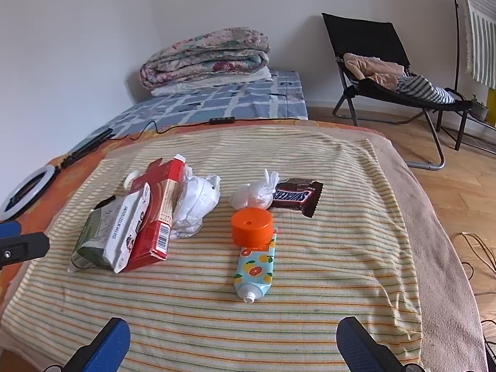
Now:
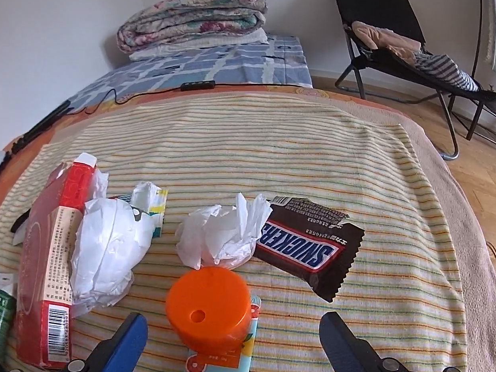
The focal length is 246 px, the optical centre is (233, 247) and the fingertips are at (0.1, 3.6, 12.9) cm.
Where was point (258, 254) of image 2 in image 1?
[274, 204]
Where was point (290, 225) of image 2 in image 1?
[289, 189]
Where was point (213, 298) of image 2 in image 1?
[255, 216]
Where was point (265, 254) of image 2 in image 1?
[277, 203]
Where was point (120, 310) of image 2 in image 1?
[195, 238]
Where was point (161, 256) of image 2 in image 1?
[218, 213]
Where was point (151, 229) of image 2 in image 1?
[218, 193]
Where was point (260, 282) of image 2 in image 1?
[276, 220]
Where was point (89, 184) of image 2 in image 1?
[182, 171]
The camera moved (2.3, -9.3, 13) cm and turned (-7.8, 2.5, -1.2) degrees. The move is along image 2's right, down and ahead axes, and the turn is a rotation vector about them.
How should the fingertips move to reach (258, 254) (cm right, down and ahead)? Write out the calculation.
Match in image 1: (274, 204)
Lens distortion: small
Without the rotation = (274, 204) rotated by (7.8, -2.5, 1.2) degrees = (265, 170)
Shift in y = 170 - 254 = -84 px
Pixels from centre = 170 - 247 = -77 px
Depth = (focal length * move down - pixels from centre * move ahead) / shift = (246 * (-9.3) - (-77) * 13) / (-84) = (-2287.8 - (-1001)) / (-84) = -1286.8 / (-84) = 15.3 cm
Right of the camera = (x - centre x) * depth / focal length = (258 - 233) * 15.3 / 246 = 1.6 cm
Down from the camera = (y - centre y) * depth / focal length = (254 - 247) * 15.3 / 246 = 0.4 cm
From the fingertips = (right, down, depth) - fingertips = (1.6, 0.4, 15.3) - (0.1, 3.6, 12.9) = (1.5, -3.2, 2.4) cm
Between the fingers? no
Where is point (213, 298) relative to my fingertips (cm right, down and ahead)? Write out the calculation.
Match in image 1: (255, 216)
Lens distortion: small
Without the rotation = (255, 216) rotated by (7.8, -2.5, 1.2) degrees = (246, 182)
Shift in y = 182 - 298 = -116 px
Pixels from centre = 182 - 247 = -65 px
Depth = (focal length * move down - pixels from centre * move ahead) / shift = (246 * (-9.3) - (-65) * 13) / (-116) = (-2287.8 - (-845)) / (-116) = -1442.8 / (-116) = 12.4 cm
Right of the camera = (x - centre x) * depth / focal length = (213 - 233) * 12.4 / 246 = -1.0 cm
Down from the camera = (y - centre y) * depth / focal length = (298 - 247) * 12.4 / 246 = 2.6 cm
From the fingertips = (right, down, depth) - fingertips = (-1.0, 2.6, 12.4) - (0.1, 3.6, 12.9) = (-1.1, -1.0, -0.5) cm
Between the fingers? maybe
